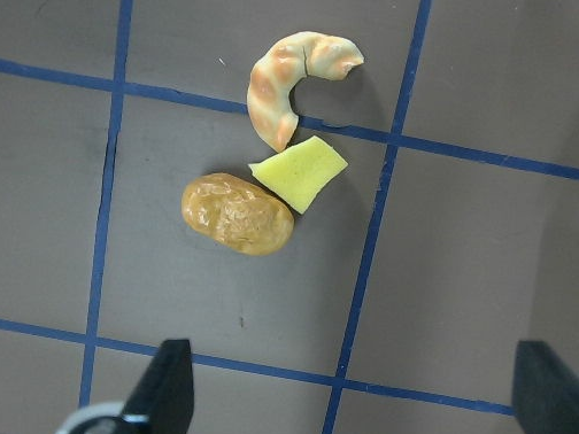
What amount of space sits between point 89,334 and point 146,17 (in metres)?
0.28

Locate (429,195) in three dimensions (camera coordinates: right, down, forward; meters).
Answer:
(0.123, -0.019, 0.463)

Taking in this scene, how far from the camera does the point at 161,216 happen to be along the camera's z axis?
0.47m

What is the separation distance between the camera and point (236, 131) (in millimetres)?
461

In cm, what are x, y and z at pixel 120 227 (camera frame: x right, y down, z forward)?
(-15.0, 1.0, 47.7)

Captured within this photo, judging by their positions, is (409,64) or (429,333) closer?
(409,64)

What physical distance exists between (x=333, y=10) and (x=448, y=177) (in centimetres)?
17.1

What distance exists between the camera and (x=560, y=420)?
110mm

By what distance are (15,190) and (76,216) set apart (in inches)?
2.23

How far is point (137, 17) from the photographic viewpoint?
45.0cm

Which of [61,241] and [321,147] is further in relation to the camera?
[61,241]

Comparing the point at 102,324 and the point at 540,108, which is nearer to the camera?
the point at 540,108

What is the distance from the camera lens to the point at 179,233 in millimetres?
476

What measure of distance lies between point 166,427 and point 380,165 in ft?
1.23

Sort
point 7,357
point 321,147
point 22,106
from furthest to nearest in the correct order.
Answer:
point 7,357 > point 22,106 > point 321,147

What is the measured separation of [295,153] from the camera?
43.5 centimetres

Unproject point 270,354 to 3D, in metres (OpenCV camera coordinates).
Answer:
(-0.017, 0.126, 0.487)

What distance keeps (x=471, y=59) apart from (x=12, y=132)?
15.64 inches

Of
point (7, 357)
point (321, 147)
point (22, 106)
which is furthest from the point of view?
point (7, 357)

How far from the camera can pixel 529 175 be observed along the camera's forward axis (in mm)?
458

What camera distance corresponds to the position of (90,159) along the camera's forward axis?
1.537ft

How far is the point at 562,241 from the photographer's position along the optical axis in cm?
46.4

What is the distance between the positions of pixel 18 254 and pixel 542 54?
1.601 ft
